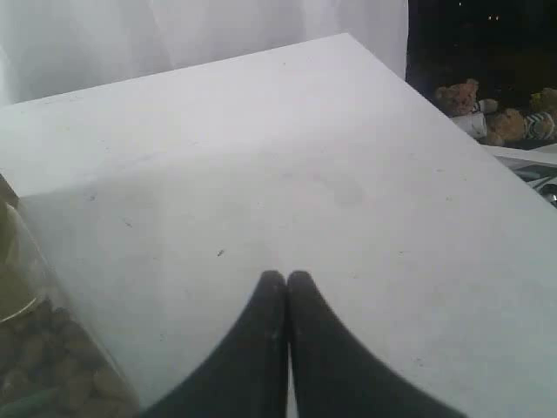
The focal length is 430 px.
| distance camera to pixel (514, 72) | 200.4 centimeters. |
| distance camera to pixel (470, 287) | 30.1 centimeters. |
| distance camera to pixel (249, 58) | 72.0 centimeters. |
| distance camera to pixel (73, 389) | 28.2 centimeters. |
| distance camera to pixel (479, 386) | 24.8 centimeters. |
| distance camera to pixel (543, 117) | 153.9 centimeters. |
